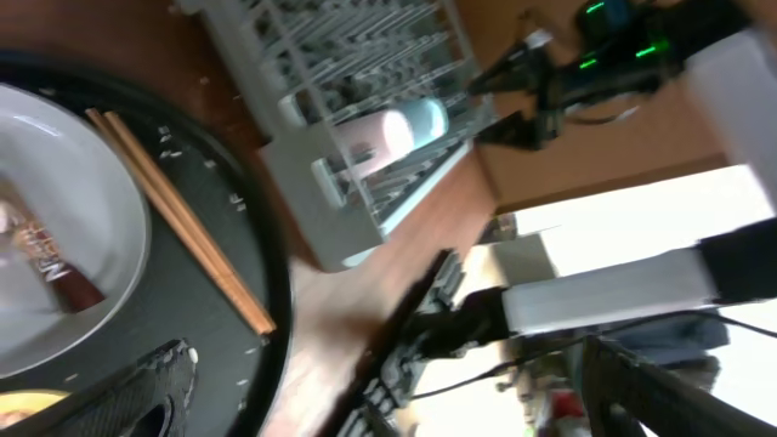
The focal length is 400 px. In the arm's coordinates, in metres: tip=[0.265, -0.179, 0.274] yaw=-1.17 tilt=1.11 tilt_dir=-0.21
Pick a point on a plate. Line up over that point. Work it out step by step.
Plate: pixel (66, 171)
Going straight down, the gripper lands at: (71, 363)
Error right in the picture ~ -0.038 m
Error up in the picture ~ 0.132 m
Picture right, in the arm's axes = (cos(yaw), sin(yaw)) = (cos(-1.17), sin(-1.17)) = (0.390, -0.921)
Picture up, in the arm's axes = (-sin(yaw), cos(yaw)) = (0.921, 0.390)
Move = error right * picture right + error up * picture up = -0.038 * (0.390, -0.921) + 0.132 * (0.921, 0.390) = (0.107, 0.086) m
Target = tip + move = (0.265, -0.179) + (0.107, 0.086) = (0.372, -0.093) m
Distance to move = sqrt(0.107**2 + 0.086**2) = 0.137 m
Lined up before moving (within 0.02 m)? 0.137 >= 0.02, so no
